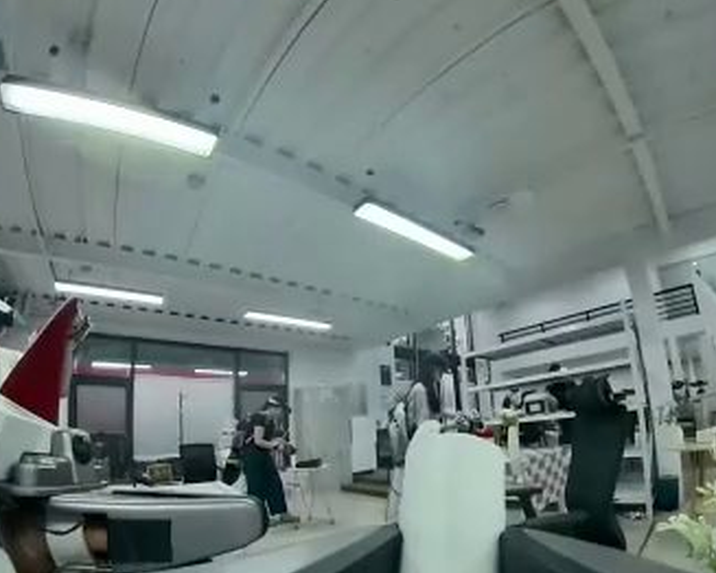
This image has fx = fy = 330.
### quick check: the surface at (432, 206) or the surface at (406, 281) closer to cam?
the surface at (432, 206)

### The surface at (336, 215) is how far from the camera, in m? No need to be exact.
3.1 m

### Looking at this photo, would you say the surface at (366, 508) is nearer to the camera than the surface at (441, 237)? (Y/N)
N

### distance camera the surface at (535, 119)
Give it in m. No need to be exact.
2.0 m

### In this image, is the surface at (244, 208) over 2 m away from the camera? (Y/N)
Y

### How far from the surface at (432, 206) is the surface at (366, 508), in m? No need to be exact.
3.7 m

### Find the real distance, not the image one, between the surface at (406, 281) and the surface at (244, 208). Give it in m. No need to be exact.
2.1 m

